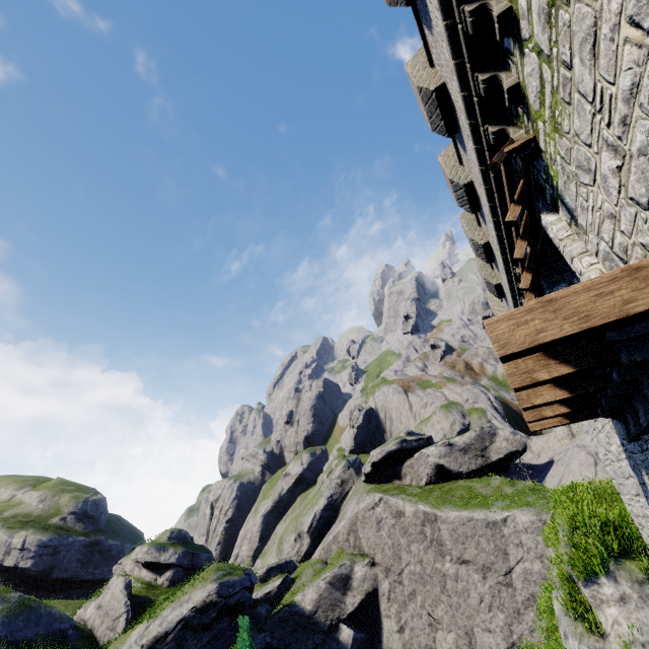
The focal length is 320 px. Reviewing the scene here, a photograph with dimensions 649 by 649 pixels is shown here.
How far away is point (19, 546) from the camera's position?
137 ft

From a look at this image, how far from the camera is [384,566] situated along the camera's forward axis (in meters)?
33.0

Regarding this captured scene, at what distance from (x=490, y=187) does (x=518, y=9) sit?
4.09 m

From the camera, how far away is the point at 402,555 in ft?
104

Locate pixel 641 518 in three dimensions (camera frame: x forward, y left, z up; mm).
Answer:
(9836, -9605, -5886)

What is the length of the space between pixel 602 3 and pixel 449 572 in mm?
35391

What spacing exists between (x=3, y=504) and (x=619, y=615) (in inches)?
2891

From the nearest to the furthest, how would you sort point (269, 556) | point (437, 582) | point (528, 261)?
point (528, 261), point (437, 582), point (269, 556)

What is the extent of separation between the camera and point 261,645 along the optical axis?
27.4 m

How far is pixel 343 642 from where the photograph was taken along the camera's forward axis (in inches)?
1203

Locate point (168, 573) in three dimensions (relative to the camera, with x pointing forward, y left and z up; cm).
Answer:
(3453, 1656, -2649)

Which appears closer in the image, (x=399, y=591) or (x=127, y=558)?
(x=399, y=591)

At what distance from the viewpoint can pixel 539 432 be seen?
56.4 meters

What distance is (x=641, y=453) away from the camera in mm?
6988

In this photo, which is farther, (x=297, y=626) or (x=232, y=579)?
(x=297, y=626)

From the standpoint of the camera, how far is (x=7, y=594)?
26188mm

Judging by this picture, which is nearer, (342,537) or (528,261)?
(528,261)

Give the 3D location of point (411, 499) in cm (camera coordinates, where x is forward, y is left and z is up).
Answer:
(3347, -894, -1804)

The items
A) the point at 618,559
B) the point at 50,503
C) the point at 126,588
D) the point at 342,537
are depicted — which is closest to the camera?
the point at 618,559

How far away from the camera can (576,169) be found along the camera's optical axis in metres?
4.31

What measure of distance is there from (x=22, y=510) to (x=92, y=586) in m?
15.4

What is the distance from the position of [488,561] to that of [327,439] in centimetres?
5536

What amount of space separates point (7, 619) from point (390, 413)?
56045 mm
